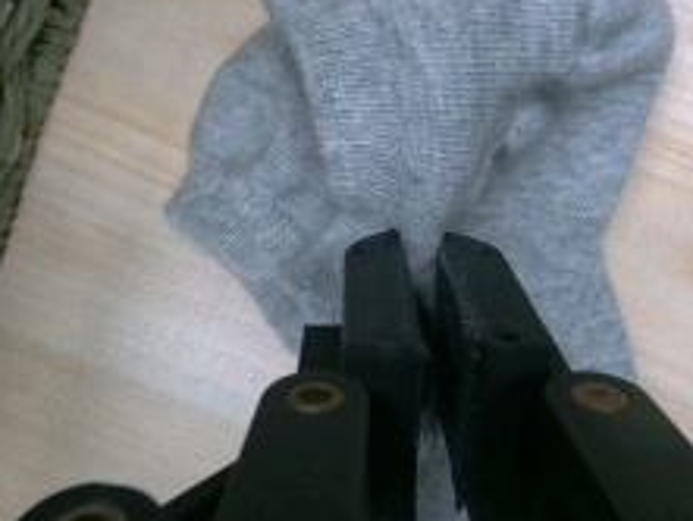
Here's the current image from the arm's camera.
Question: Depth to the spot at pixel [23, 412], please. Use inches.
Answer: About 6 in from the camera.

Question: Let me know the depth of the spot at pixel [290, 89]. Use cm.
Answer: Depth: 11 cm.

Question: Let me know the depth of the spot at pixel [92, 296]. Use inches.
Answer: I'd say 5 in.

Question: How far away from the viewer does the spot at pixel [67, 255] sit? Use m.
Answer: Close to 0.14 m.

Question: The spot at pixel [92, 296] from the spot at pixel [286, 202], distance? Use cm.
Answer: The distance is about 5 cm.

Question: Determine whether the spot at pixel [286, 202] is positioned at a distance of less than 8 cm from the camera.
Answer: no

